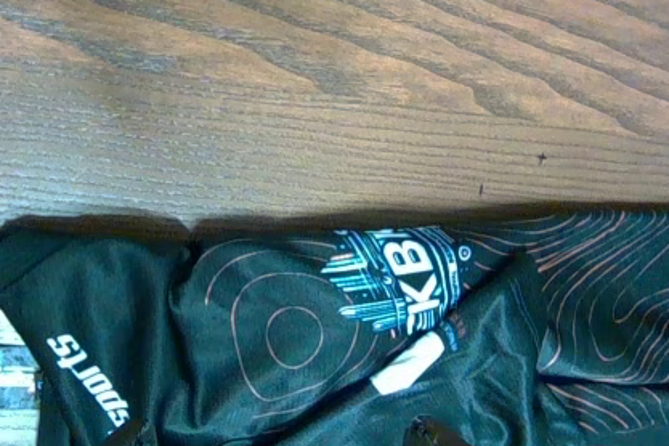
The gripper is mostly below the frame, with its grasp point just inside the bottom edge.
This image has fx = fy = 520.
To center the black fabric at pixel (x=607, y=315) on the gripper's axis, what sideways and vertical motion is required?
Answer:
It's 186mm right and 87mm down in the gripper's frame.
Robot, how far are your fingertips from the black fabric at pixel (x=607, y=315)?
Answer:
274mm in a straight line.
